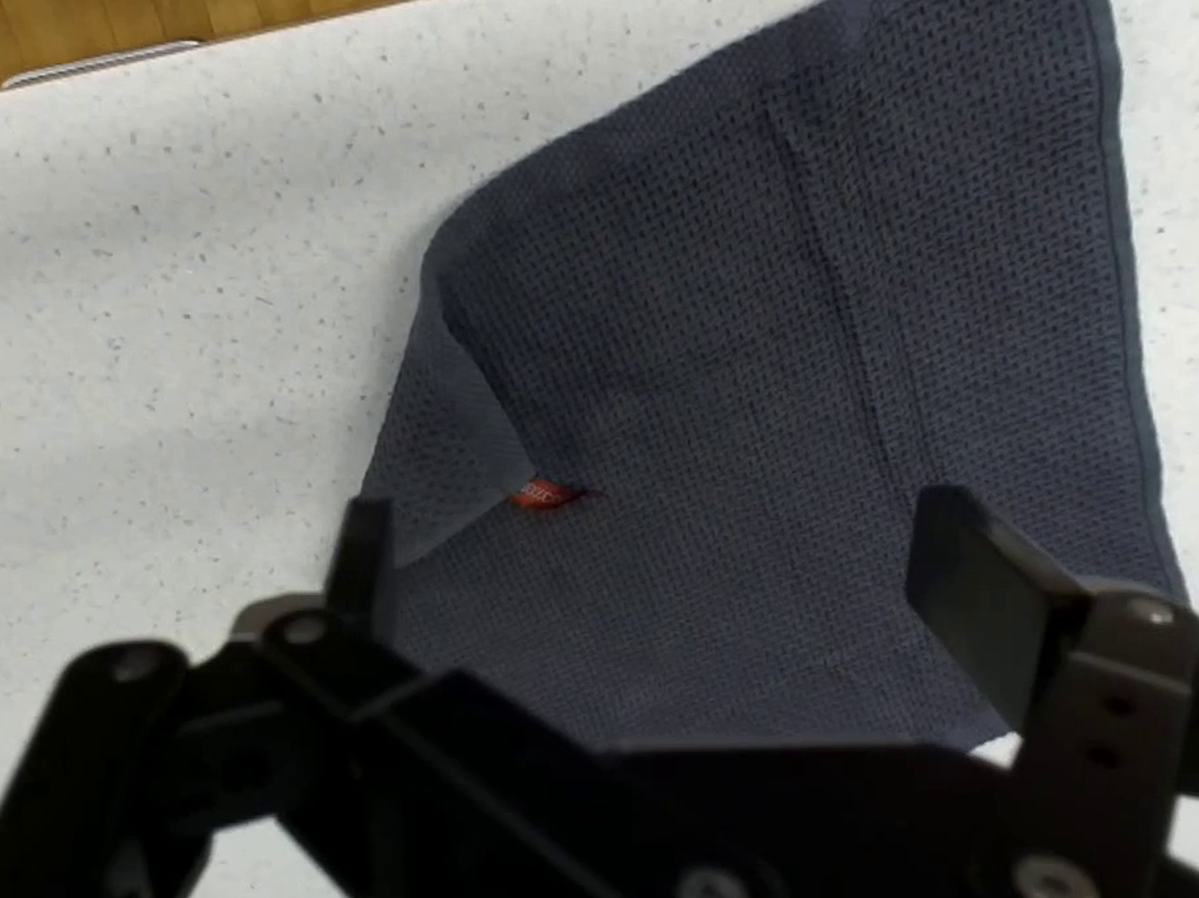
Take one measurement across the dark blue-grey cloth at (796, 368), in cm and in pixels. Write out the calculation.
True size: about 28.3 cm
Edges: (385, 421), (1137, 326)
Size in the image = sqrt((1137 - 385)^2 + (421 - 326)^2) = 758 px
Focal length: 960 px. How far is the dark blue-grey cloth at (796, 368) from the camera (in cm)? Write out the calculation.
Distance = focal length * true size / size in the image = 960 * 28.3 / 758 = 35.8 cm
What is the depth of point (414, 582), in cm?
41.7
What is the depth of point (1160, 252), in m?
0.35
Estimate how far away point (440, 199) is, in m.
0.35
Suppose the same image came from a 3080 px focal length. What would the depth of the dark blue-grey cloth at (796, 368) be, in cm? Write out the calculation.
Distance = focal length * true size / size in the image = 3080 * 28.3 / 758 = 115.0 cm
